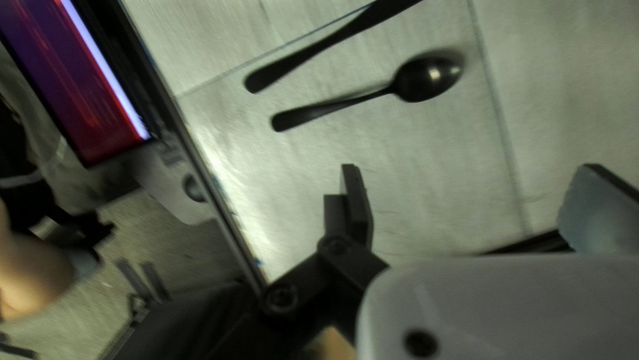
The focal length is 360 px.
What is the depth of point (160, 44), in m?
0.36
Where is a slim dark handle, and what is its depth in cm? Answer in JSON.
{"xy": [289, 119], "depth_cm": 38.3}
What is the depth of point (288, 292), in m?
0.10
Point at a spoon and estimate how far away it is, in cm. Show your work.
Position in the image: (427, 75)
Edge pixels: (273, 129), (461, 66)
Apparent size = sqrt((461 - 273)**2 + (129 - 66)**2) = 198 px
Real size ~ 20.0 cm
Distance from the camera = focal length * real size / apparent size = 360 * 20.0 / 198 = 36.4 cm
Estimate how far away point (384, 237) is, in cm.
43.0
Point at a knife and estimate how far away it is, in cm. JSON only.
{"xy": [269, 71], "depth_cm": 36.7}
